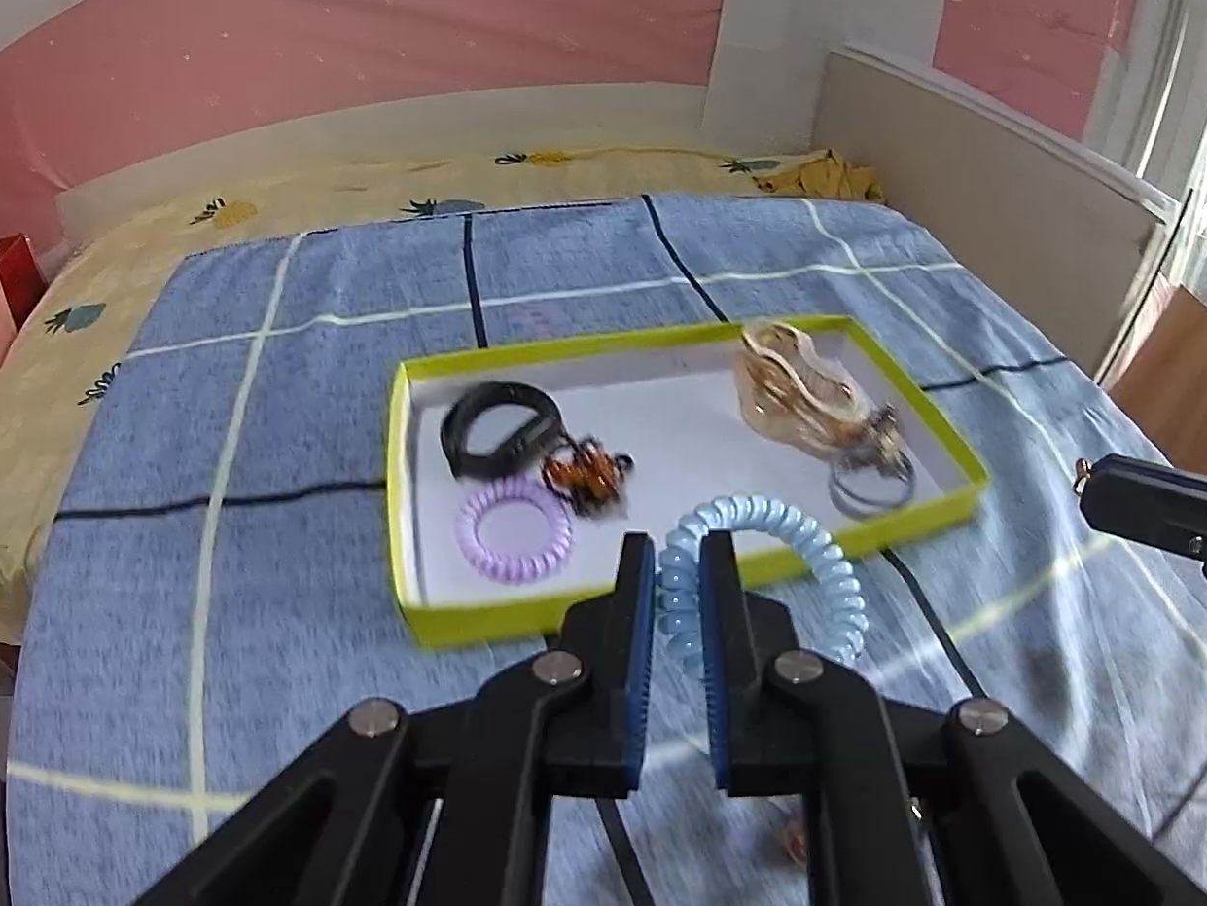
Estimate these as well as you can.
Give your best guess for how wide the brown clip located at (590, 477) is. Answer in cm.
3.9

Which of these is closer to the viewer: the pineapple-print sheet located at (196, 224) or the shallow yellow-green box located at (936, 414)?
shallow yellow-green box

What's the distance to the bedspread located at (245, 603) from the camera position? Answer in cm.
20.2

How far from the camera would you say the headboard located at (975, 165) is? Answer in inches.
37.6

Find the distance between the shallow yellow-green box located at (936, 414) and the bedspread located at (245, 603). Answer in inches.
14.2

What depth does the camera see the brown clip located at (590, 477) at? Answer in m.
0.261

